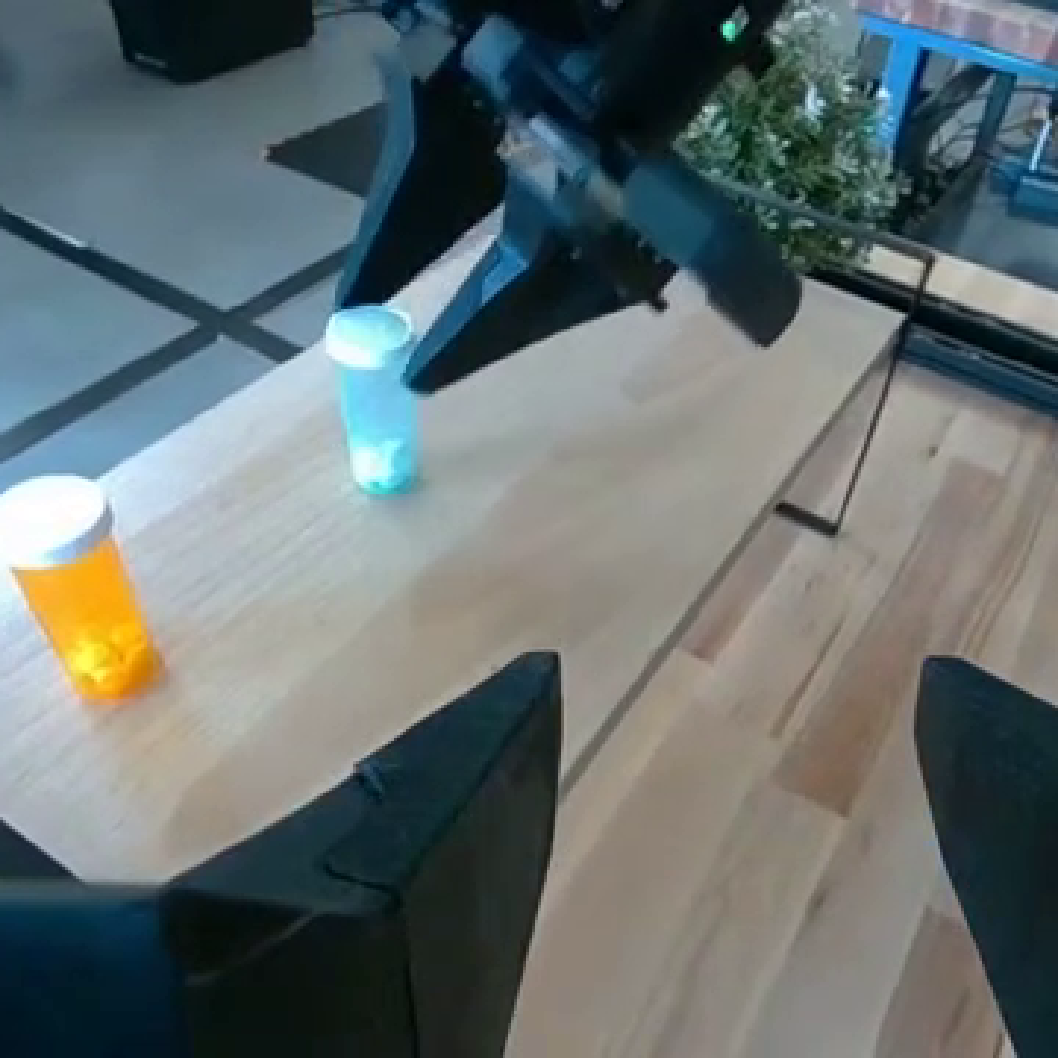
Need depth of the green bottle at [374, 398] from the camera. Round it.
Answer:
~31 centimetres
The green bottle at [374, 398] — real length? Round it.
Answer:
~7 centimetres
